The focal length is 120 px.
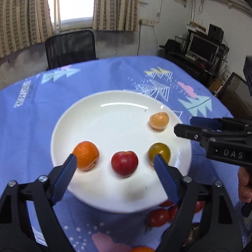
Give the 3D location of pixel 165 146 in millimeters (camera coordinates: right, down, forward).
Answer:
(63, 33, 179)

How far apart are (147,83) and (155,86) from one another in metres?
0.03

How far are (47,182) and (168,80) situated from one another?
444 mm

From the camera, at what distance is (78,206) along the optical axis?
5.45 inches

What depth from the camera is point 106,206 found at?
121 millimetres

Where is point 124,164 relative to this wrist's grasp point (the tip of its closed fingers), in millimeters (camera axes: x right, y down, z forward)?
(11, 20, 25)

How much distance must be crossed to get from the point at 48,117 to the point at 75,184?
0.18m

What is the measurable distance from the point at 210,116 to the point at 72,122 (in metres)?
0.39

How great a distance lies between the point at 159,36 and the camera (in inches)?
45.73

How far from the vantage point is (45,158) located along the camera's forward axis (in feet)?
0.58

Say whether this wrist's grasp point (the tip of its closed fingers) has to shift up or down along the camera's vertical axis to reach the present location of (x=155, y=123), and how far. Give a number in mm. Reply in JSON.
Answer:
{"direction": "up", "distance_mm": 36}

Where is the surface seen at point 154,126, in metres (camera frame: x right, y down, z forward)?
(0.056, 0.000, 0.234)

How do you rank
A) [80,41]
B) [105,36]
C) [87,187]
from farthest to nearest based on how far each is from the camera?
1. [105,36]
2. [80,41]
3. [87,187]

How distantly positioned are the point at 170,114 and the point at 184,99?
0.14 m

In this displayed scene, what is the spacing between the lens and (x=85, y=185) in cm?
15.2

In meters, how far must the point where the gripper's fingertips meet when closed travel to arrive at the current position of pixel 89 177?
0.07

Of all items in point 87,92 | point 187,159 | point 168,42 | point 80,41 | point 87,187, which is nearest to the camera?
point 87,187

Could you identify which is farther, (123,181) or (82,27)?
(82,27)

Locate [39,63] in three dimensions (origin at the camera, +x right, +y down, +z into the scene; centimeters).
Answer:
(-83.5, -61.2, 81.1)

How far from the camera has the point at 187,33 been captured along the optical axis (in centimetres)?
111.3

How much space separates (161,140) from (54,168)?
0.662 feet

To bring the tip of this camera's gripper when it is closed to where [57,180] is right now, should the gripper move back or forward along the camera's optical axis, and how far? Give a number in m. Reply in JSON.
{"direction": "back", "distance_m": 0.064}

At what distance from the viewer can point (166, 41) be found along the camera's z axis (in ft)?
3.70

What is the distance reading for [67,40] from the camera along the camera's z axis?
68.5 cm

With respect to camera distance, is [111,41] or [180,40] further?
[180,40]

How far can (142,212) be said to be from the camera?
0.14 m

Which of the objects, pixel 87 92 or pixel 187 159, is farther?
pixel 87 92
